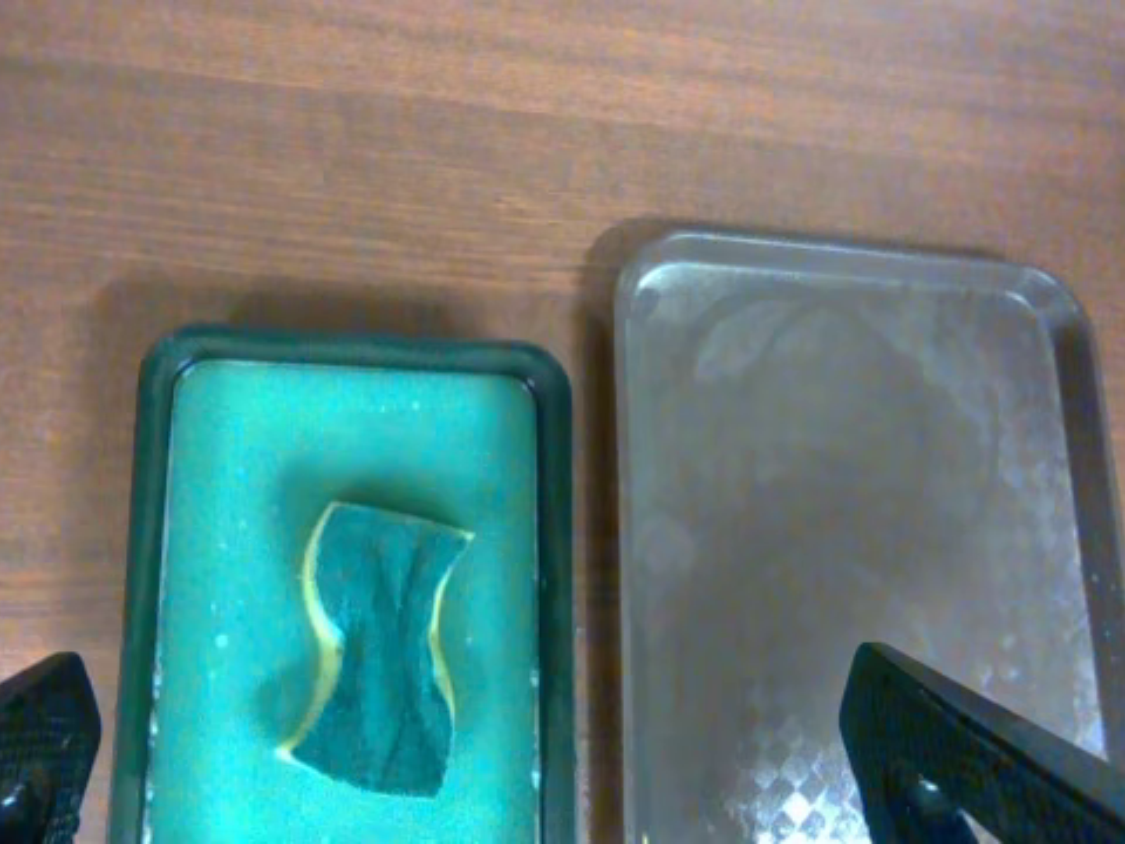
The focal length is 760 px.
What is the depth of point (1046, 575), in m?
0.43
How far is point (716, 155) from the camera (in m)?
0.44
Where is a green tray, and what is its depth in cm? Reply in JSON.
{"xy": [200, 343], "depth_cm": 34.1}
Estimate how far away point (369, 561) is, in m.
0.33
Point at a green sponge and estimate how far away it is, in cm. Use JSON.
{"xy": [371, 739], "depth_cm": 31.8}
